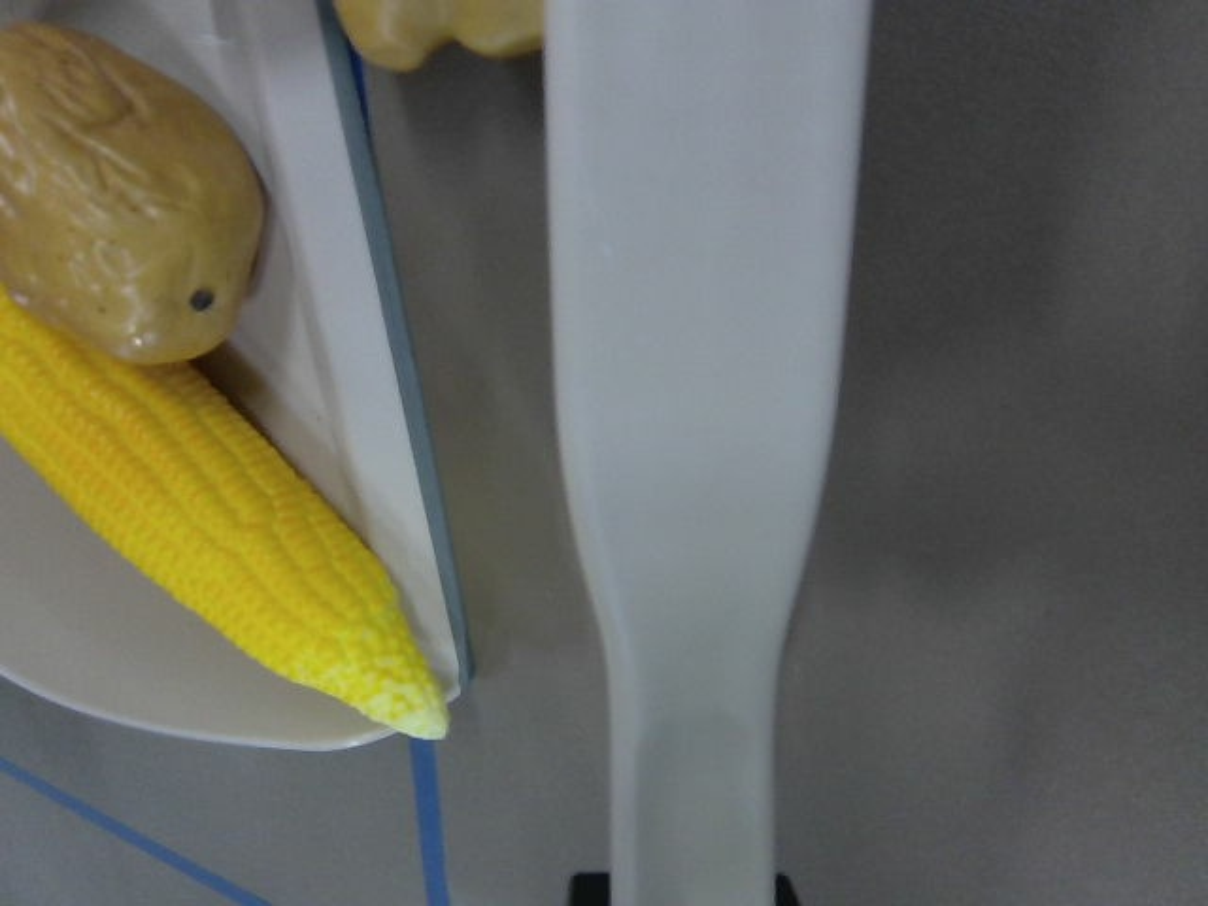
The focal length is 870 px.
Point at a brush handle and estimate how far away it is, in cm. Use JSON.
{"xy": [706, 114], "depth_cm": 8.9}
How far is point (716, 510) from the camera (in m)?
0.10
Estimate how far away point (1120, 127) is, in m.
0.14
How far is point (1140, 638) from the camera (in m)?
0.16
